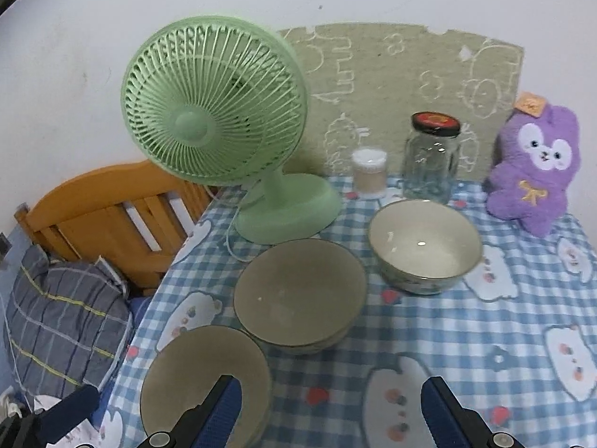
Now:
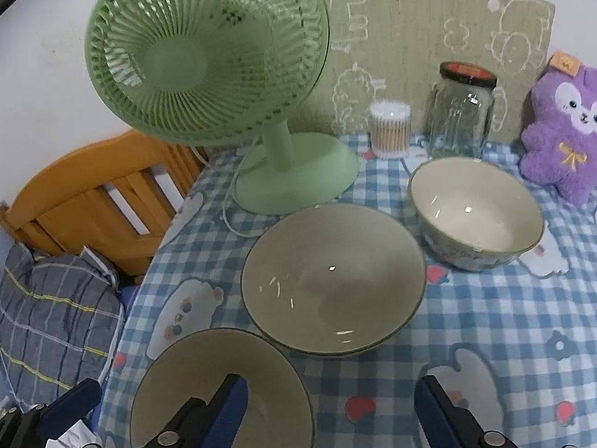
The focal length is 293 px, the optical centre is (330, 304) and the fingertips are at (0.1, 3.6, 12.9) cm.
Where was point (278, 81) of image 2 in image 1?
[270, 139]
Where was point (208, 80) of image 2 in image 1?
[217, 137]
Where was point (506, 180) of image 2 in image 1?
[456, 218]
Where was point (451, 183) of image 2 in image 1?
[408, 223]
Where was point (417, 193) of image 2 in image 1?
[374, 232]
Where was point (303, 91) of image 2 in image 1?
[289, 148]
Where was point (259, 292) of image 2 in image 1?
[247, 305]
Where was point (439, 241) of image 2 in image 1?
[389, 271]
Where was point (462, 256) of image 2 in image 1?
[406, 283]
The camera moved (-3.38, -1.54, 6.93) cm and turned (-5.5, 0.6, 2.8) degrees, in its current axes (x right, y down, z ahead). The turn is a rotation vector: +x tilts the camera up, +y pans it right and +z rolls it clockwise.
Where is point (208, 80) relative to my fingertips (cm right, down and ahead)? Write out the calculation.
In image 1: (217, 137)
Lens distortion: too large to triangulate
Estimated depth ≈ 15.0 cm
Right of the camera ≈ -8.7 cm
Down from the camera ≈ -16.0 cm
From the fingertips = (right, down, depth) - fingertips = (-8.7, -16.0, 15.0) - (0.1, 3.6, 12.9) = (-8.8, -19.6, 2.1) cm
Between the fingers? no
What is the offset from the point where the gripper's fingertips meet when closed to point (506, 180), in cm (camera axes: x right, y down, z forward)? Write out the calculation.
In image 1: (456, 218)
Lens distortion: too large to triangulate
Estimated depth ≈ 22.9 cm
Right of the camera ≈ 17.2 cm
Down from the camera ≈ -12.1 cm
From the fingertips = (right, down, depth) - fingertips = (17.2, -12.1, 22.9) - (0.1, 3.6, 12.9) = (17.1, -15.7, 10.0) cm
Between the fingers? no
